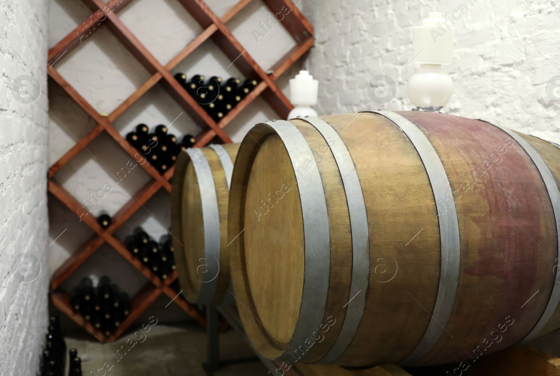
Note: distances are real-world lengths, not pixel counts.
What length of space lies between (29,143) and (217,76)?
5.09 feet

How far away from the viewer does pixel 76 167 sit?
3.28 meters

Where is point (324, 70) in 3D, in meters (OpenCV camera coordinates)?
(0.31, -0.83, 3.48)

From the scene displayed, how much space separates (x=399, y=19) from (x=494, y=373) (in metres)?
1.89

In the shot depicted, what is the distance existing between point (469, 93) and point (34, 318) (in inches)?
85.8

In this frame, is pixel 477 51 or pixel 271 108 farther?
pixel 271 108

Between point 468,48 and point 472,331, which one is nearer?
point 472,331

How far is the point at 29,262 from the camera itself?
214 cm

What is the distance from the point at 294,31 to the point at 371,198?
2848 mm

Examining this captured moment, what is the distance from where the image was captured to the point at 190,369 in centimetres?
290

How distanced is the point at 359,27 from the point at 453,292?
227cm

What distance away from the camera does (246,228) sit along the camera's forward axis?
155cm

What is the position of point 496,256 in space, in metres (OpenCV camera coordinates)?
(0.50, 0.16, 1.15)

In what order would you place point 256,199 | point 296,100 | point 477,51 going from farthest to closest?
point 296,100 → point 477,51 → point 256,199

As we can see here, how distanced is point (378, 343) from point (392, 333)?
0.14 feet

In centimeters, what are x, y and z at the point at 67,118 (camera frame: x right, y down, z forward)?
(-136, -45, 322)

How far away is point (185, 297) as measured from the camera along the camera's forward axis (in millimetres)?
2422

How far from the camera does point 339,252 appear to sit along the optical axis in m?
1.09

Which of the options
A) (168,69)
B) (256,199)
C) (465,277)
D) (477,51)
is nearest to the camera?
(465,277)

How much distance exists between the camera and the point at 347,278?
109 cm

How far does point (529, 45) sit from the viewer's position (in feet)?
6.01

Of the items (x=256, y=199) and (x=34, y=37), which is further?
(x=34, y=37)

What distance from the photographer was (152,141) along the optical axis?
3.26m
